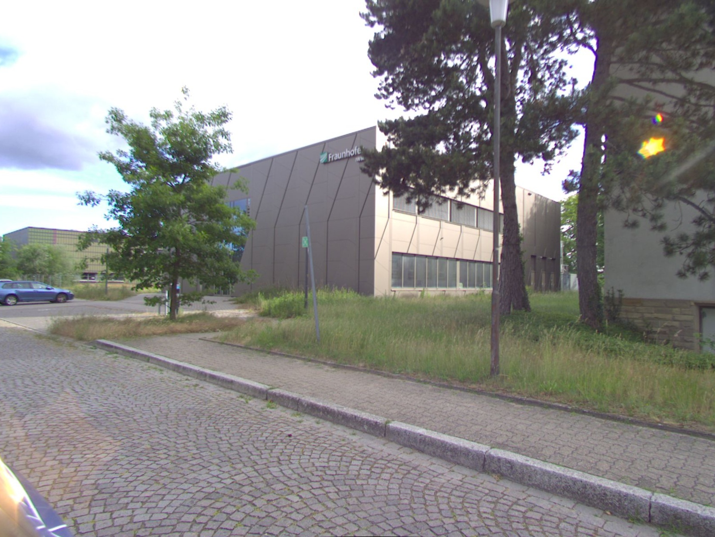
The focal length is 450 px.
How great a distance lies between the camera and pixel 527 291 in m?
16.3

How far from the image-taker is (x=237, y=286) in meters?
15.3

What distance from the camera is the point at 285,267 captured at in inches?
1193

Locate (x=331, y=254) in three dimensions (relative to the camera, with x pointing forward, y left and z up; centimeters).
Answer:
(2742, 158, 83)

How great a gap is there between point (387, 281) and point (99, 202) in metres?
15.6

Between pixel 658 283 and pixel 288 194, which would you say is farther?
pixel 288 194

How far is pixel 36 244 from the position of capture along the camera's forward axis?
74.1 m

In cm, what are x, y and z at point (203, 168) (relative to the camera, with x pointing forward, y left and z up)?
(1466, 499, 315)

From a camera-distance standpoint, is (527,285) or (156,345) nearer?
(156,345)

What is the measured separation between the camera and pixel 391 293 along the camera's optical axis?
2318 cm

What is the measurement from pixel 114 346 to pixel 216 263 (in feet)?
18.6

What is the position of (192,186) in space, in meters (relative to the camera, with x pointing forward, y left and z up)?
(15.55, 5.65, 2.73)

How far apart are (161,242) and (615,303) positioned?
1575 cm

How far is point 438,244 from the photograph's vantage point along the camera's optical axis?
1163 inches

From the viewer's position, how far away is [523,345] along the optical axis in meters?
8.78

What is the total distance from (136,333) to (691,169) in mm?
12835

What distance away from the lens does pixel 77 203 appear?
1297 centimetres

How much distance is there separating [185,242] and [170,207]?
1225 millimetres

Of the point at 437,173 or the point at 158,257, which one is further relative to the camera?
the point at 158,257

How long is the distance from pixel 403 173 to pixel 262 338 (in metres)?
5.37

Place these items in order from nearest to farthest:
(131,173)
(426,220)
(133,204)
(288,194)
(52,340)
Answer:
(52,340) < (133,204) < (131,173) < (426,220) < (288,194)

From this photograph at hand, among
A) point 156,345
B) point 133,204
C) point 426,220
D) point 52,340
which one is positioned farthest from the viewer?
point 426,220

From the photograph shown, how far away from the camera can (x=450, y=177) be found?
10.6 metres
